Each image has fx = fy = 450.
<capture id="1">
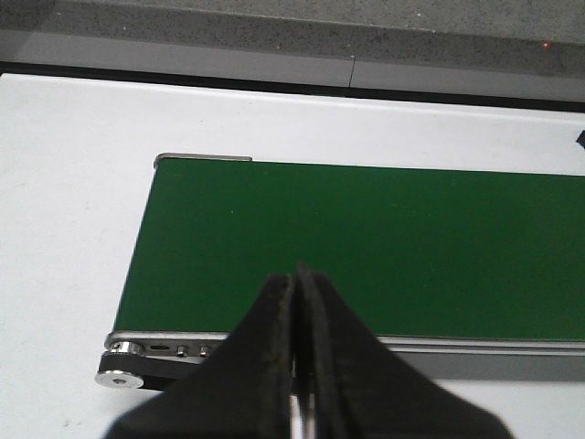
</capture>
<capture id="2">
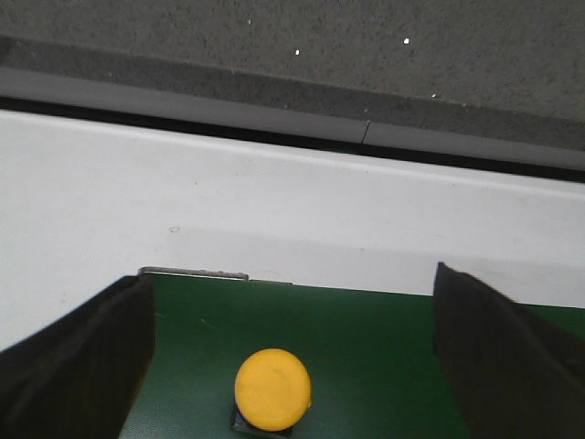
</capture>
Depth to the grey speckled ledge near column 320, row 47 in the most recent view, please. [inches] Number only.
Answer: 17.4
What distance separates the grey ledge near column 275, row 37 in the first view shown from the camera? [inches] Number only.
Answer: 19.4
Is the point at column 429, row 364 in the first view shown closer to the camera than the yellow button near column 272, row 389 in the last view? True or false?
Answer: False
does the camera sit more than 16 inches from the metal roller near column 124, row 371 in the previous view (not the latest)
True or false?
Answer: False
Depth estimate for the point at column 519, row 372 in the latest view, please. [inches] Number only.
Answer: 3.1
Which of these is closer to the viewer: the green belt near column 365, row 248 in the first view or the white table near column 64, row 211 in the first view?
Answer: green belt
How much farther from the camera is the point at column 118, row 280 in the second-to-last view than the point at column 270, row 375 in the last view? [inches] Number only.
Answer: 5.6
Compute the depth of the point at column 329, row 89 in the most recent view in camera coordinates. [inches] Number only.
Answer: 16.5
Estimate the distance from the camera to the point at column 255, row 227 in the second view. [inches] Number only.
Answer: 17.0
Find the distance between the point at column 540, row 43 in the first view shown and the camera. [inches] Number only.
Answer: 19.2
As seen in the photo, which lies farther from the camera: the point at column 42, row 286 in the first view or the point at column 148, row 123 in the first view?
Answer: point at column 148, row 123 in the first view
